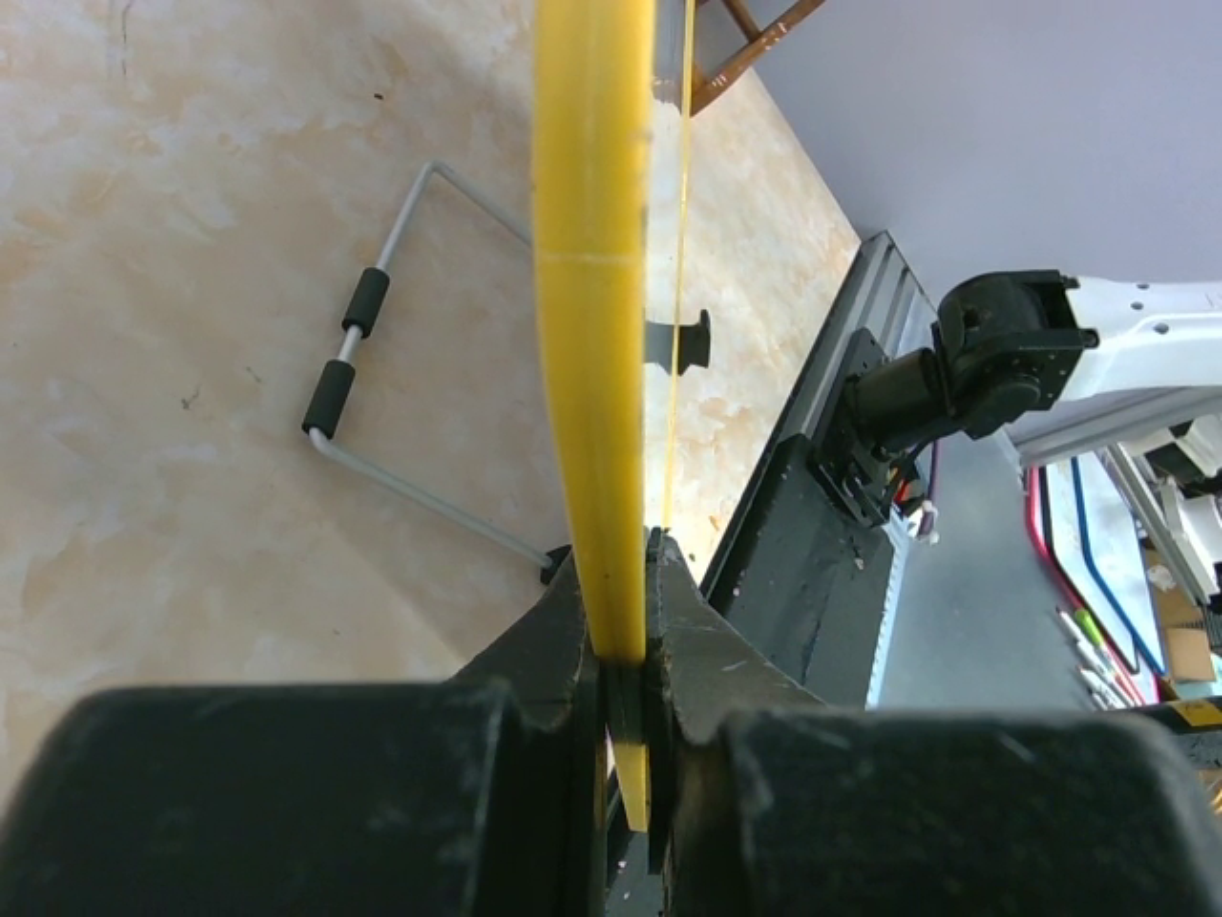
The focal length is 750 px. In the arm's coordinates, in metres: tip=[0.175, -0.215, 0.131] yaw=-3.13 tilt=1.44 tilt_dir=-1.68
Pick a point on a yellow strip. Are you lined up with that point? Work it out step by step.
Yellow strip: pixel (592, 42)
Spot straight below the gripper: (364, 665)
Error right in the picture ≈ -0.074 m, ignoring height (the point only appears right of the landing spot because of the viewpoint)
Error up in the picture ≈ -0.005 m, ignoring height (the point only appears above the landing spot because of the viewpoint)
Picture right, in the arm's axes = (cos(yaw), sin(yaw)) = (cos(-3.13), sin(-3.13)) = (-1.000, -0.012)
Picture up, in the arm's axes = (-sin(yaw), cos(yaw)) = (0.012, -1.000)
Move = error right × picture right + error up × picture up = -0.074 × (-1.000, -0.012) + (-0.005) × (0.012, -1.000) = (0.074, 0.006) m
Goal = tip + move = (0.175, -0.215) + (0.074, 0.006) = (0.249, -0.209) m
Length of the move = √(0.074² + 0.006²) = 0.074 m
Lined up (within 0.02 m)? 0.074 ≥ 0.02, so no
